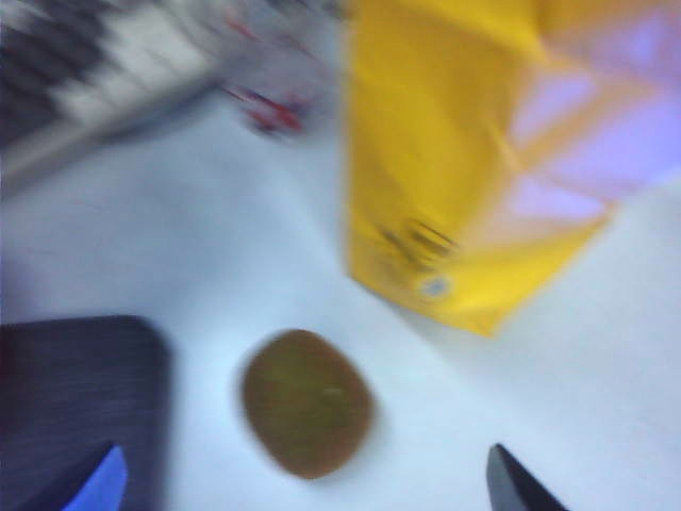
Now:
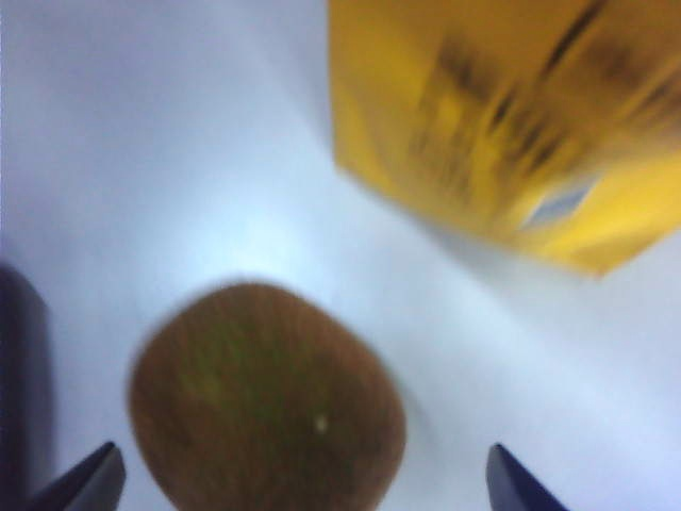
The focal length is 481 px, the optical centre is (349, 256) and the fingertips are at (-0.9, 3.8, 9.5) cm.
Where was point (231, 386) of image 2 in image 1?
[291, 373]
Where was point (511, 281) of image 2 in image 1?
[443, 340]
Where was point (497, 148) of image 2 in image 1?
[403, 261]
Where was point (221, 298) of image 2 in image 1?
[286, 335]
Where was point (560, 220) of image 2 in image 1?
[442, 295]
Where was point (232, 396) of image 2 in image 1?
[291, 377]
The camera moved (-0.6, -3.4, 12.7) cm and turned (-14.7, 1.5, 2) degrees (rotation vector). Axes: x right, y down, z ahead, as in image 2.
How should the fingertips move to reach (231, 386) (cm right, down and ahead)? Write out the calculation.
Same point in image 1: (291, 373)
Lens distortion: small
Corrected for the turn = (291, 373) rotated by (14.7, -1.5, -2) degrees = (282, 250)
Shift in y = 250 - 386 = -136 px
Pixels from centre = 250 - 256 = -6 px
Depth = (focal length × move down - pixels from centre × move ahead) / shift = (481 × (-3.4) - (-6) × 12.7) / (-136) = (-1635.4 - (-76.2)) / (-136) = -1559.2 / (-136) = 11.5 cm
Right of the camera = (x - centre x) × depth / focal length = (231 - 349) × 11.5 / 481 = -2.8 cm
Down from the camera = (y - centre y) × depth / focal length = (386 - 256) × 11.5 / 481 = 3.1 cm
Offset = (right, down, depth) - fingertips = (-2.8, 3.1, 11.5) - (-0.9, 3.8, 9.5) = (-1.9, -0.7, 2.0) cm
Between the fingers? no
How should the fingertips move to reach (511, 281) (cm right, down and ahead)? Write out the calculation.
Same point in image 1: (443, 340)
Lens distortion: small
Corrected for the turn = (443, 340) rotated by (14.7, -1.5, -2) degrees = (430, 213)
Shift in x = 430 - 511 = -81 px
Pixels from centre = 430 - 349 = 81 px
Depth = (focal length × move right - pixels from centre × move ahead) / shift = (481 × (-0.6) - 81 × 12.7) / (-81) = (-288.6 - 1028.7) / (-81) = -1317.3 / (-81) = 16.3 cm
Right of the camera = (x - centre x) × depth / focal length = (511 - 349) × 16.3 / 481 = 5.5 cm
Down from the camera = (y - centre y) × depth / focal length = (281 - 256) × 16.3 / 481 = 0.8 cm
Offset = (right, down, depth) - fingertips = (5.5, 0.8, 16.3) - (-0.9, 3.8, 9.5) = (6.4, -3.0, 6.8) cm
Between the fingers? no
